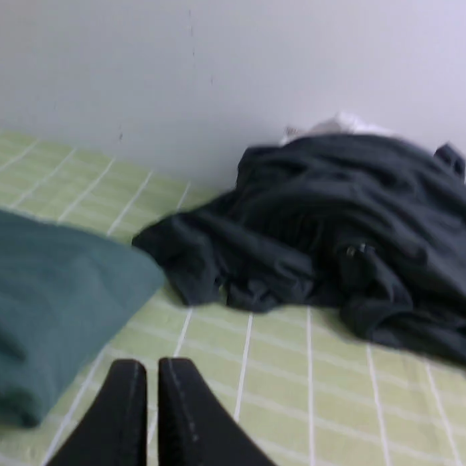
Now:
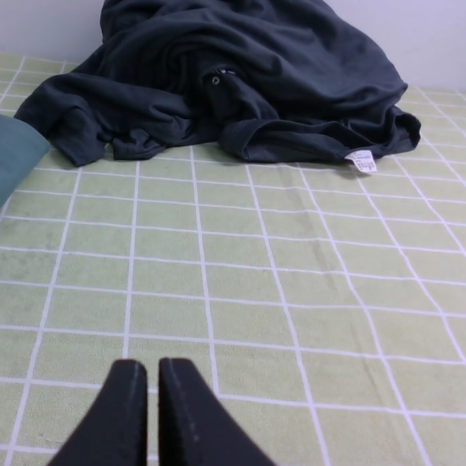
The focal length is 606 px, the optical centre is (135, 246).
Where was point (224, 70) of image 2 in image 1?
[363, 244]
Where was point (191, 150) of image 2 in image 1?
[308, 314]
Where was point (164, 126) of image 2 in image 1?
[286, 284]
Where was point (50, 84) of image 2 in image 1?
[179, 217]
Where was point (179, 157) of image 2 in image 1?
[295, 320]
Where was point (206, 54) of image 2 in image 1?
[347, 226]
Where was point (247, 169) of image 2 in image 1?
[368, 352]
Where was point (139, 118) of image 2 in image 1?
[261, 270]
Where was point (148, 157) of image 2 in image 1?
[262, 312]
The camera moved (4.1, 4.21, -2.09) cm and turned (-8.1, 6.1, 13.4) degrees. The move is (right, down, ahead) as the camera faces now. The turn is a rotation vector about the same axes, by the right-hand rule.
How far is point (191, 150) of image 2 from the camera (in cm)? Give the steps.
In image 1: (308, 314)
Lens distortion: small
With the camera's turn undone = (308, 314) rotated by (8.1, -6.1, -13.4) degrees = (241, 195)
Parallax in x = 241 - 191 = 50 px
Pixels from centre = 241 - 135 = 106 px
Depth = (focal length × move right - pixels from centre × move ahead) / parallax = (606 × 4.1 - 106 × (-2.09)) / 50 = (2484.6 - (-221.54)) / 50 = 2706.14 / 50 = 54.1 cm
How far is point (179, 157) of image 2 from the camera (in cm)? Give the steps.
In image 1: (295, 320)
Lens distortion: small
With the camera's turn undone = (295, 320) rotated by (8.1, -6.1, -13.4) degrees = (230, 203)
Parallax in x = 230 - 179 = 51 px
Pixels from centre = 230 - 135 = 95 px
Depth = (focal length × move right - pixels from centre × move ahead) / parallax = (606 × 4.1 - 95 × (-2.09)) / 51 = (2484.6 - (-198.55)) / 51 = 2683.15 / 51 = 52.6 cm
